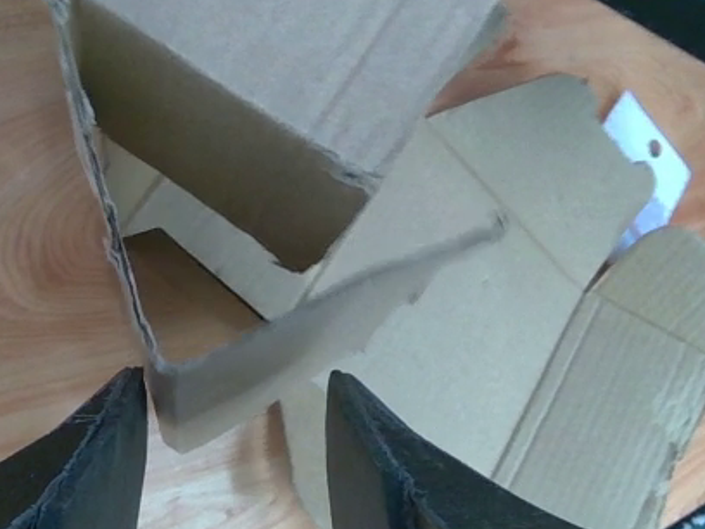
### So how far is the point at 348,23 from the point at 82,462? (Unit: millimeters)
Straight line: 80 mm.

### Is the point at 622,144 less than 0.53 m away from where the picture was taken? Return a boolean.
true

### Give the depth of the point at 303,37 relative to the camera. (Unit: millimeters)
About 122 mm.

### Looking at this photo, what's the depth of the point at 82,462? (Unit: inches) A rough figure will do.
Close to 4 in.

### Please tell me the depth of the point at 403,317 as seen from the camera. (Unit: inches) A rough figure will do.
The point at 403,317 sits about 10 in away.

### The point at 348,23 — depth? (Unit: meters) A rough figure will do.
Around 0.12 m.

